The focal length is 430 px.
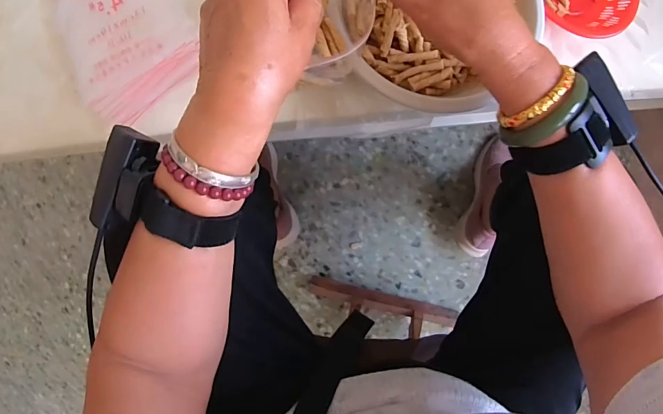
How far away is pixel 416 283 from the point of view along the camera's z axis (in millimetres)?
852

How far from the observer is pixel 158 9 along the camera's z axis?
377 mm

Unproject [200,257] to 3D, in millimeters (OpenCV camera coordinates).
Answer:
(-83, 34, 263)

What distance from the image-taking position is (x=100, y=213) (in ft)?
0.867

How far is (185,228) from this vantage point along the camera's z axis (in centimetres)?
24.5

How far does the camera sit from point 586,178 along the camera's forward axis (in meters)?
0.239

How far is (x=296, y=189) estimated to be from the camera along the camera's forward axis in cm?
84.2

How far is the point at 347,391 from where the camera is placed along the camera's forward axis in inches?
14.72

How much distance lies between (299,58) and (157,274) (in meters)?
0.161

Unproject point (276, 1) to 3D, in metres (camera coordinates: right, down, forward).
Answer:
(-0.031, -0.114, 0.218)

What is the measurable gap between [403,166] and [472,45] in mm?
612

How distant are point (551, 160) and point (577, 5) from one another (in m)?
0.264

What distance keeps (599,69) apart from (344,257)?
65.3cm

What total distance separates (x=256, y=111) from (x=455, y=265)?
2.290ft

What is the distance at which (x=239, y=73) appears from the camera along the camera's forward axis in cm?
21.9

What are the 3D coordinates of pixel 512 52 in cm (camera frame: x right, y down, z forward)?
(11.0, -9.0, 22.8)

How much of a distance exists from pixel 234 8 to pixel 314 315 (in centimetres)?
72.7

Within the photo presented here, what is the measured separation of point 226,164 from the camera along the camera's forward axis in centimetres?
24.1
